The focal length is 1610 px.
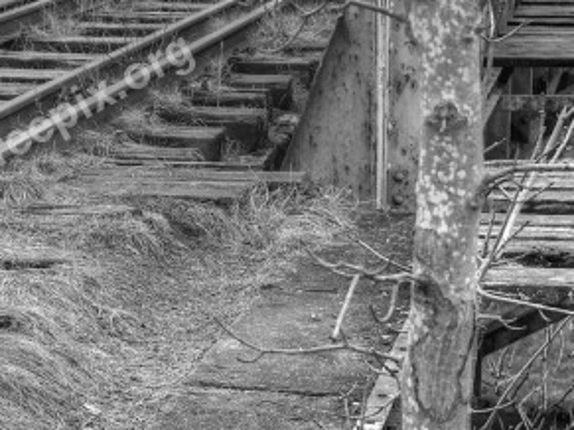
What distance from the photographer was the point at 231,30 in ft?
45.1

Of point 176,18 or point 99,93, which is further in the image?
point 176,18

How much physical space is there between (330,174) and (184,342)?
232cm

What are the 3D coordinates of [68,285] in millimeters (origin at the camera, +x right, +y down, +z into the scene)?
(-994, 320, 7265)

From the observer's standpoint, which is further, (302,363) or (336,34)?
(336,34)

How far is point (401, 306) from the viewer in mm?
7307

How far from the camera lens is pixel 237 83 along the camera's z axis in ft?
40.9

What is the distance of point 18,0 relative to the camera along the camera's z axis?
49.4 ft

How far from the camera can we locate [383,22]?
8308 mm

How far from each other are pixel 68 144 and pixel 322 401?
14.0 feet

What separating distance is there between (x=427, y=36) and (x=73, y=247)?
17.5 ft

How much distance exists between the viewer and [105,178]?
30.8 ft

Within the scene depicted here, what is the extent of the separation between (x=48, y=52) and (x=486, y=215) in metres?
7.36

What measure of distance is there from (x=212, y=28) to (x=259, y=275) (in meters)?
7.09

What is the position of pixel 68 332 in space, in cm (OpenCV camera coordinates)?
(-94, 51, 687)

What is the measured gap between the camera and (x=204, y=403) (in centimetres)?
632

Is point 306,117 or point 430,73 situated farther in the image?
point 306,117

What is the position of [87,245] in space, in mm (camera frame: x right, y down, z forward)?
(-996, 154, 7997)

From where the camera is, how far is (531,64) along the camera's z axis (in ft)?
35.8

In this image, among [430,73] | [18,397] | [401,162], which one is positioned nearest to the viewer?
[430,73]

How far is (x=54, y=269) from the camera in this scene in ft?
24.7

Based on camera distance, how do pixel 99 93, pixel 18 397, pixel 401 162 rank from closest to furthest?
pixel 18 397 < pixel 401 162 < pixel 99 93

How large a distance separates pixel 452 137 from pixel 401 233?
18.3 ft
